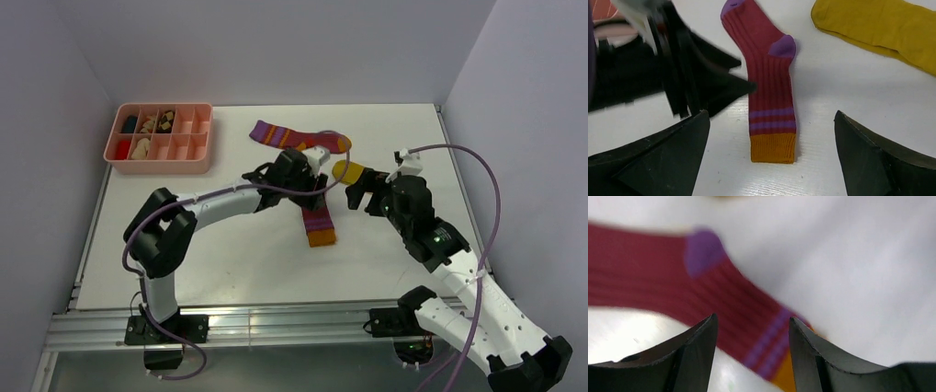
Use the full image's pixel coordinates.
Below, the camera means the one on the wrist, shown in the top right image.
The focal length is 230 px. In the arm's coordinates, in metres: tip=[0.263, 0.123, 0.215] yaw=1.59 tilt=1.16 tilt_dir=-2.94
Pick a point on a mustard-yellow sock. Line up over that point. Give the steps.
Mustard-yellow sock: pixel (885, 26)
Spot straight below the gripper: (832, 134)
Offset right in the picture: about 0.087 m
Offset up in the picture: about 0.149 m
Picture right, in the arm's axes = (cos(yaw), sin(yaw)) = (cos(1.59), sin(1.59)) = (-0.019, 1.000)
Picture up, in the arm's axes = (-sin(yaw), cos(yaw)) = (-1.000, -0.019)
Move = offset right * picture right + offset up * picture up = 0.087 * (-0.019, 1.000) + 0.149 * (-1.000, -0.019) = (-0.151, 0.084) m
Goal = tip + move = (0.263, 0.123) + (-0.151, 0.084) = (0.112, 0.207) m
Length of the move = sqrt((-0.151)^2 + 0.084^2) = 0.173 m
Lined up before moving (within 0.02 m)? 0.173 >= 0.02, so no
